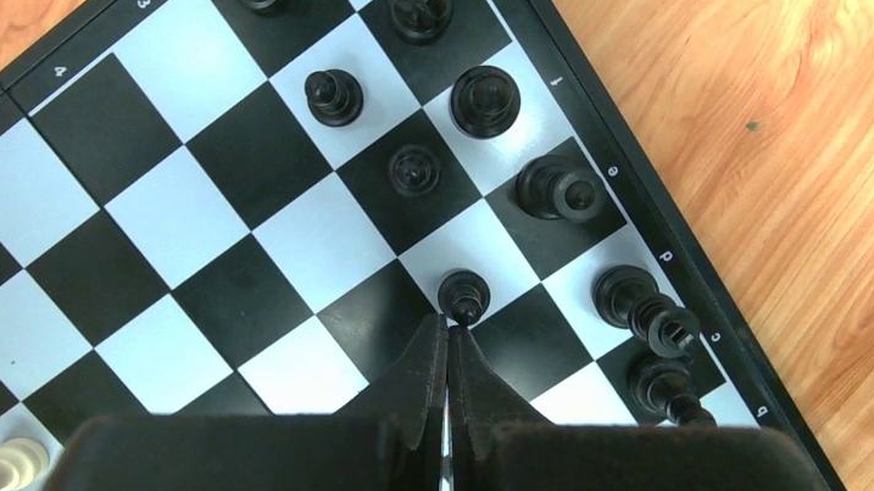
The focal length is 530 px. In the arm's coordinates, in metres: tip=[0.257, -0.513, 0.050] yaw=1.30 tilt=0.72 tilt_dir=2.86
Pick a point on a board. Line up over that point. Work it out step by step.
Board: at (187, 264)
Where the gripper would land: (447, 317)
Error right in the picture ~ -0.080 m
Error up in the picture ~ 0.015 m
Picture right, in the arm's axes = (cos(yaw), sin(yaw)) = (cos(1.30), sin(1.30)) = (0.267, 0.964)
Picture up, in the arm's axes = (-sin(yaw), cos(yaw)) = (-0.964, 0.267)
Move = error right * picture right + error up * picture up = -0.080 * (0.267, 0.964) + 0.015 * (-0.964, 0.267) = (-0.036, -0.073) m
New position = tip + move = (0.257, -0.513) + (-0.036, -0.073) = (0.221, -0.586) m
Distance to move = sqrt((-0.036)**2 + (-0.073)**2) = 0.081 m
Already lined up (within 0.02 m)? 0.081 >= 0.02, so no
